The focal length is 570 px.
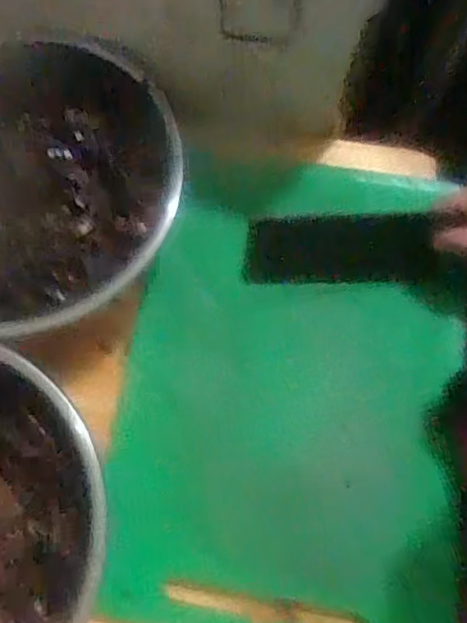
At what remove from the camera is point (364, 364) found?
557mm

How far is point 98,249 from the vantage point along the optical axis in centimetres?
51.5

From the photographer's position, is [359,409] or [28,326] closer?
[28,326]

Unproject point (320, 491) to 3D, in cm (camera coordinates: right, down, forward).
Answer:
(8.0, 16.3, 54.6)

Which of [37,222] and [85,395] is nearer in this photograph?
[37,222]

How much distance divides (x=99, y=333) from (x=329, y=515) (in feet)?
0.93

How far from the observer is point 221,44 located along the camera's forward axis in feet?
1.76

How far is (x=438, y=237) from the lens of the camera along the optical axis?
51.1 centimetres

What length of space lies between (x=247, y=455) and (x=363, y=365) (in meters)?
0.14

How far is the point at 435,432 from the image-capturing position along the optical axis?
528 mm

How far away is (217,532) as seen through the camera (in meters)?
0.54

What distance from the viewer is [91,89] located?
1.728ft

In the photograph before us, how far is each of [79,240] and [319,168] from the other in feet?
0.93

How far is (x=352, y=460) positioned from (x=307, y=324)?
13.3 centimetres

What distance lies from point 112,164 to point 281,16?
0.654ft

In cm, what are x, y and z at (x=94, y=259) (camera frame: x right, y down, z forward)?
(-12.6, -4.9, 51.6)

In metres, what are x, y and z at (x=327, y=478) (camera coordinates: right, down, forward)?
(0.087, 0.152, 0.547)

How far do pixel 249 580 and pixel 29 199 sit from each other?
1.291ft

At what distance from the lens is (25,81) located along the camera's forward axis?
499mm

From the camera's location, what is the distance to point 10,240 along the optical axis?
0.50 m
